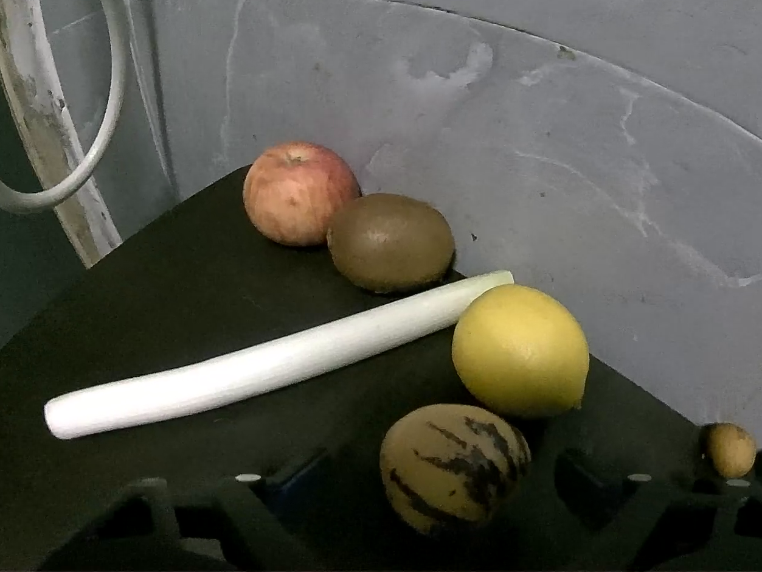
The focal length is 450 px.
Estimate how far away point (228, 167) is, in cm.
34.7
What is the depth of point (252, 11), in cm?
20.5
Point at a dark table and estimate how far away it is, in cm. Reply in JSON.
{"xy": [168, 313], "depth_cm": 21.6}
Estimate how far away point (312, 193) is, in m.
0.219
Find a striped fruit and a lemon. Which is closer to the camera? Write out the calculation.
Striped fruit: at (455, 468), depth ≈ 13.7 cm
Lemon: at (520, 350), depth ≈ 16.8 cm
Comparison: 13.7 < 16.8
Answer: striped fruit
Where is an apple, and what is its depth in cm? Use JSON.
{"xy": [300, 193], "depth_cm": 21.8}
